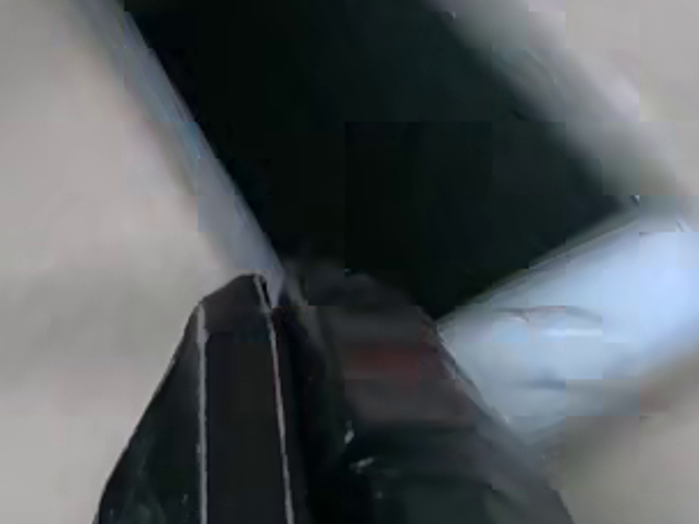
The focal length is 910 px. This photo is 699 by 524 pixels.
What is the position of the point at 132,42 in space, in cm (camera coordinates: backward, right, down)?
(-13.3, -3.3, -3.3)

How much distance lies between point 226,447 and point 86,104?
0.275 feet

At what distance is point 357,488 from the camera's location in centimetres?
6.3

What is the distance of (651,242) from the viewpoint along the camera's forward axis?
4.77 inches

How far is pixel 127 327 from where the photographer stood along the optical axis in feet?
0.39

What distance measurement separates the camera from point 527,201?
122 millimetres

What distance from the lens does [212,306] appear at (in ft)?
0.27

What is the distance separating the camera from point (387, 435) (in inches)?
2.57

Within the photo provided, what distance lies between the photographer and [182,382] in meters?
0.07

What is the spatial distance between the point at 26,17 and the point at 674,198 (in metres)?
0.10

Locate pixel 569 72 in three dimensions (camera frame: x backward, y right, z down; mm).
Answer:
(-141, 32, -28)

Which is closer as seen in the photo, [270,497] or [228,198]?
[270,497]

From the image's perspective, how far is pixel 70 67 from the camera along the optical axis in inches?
5.34

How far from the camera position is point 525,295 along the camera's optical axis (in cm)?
11.6

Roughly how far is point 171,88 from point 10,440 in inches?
2.15

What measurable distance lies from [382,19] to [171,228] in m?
0.04

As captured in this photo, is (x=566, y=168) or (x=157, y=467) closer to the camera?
(x=157, y=467)

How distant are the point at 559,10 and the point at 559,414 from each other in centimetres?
6.6

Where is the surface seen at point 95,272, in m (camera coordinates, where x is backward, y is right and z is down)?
(-0.123, -0.035, 0.001)

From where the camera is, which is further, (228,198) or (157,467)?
(228,198)

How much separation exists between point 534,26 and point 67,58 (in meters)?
0.07
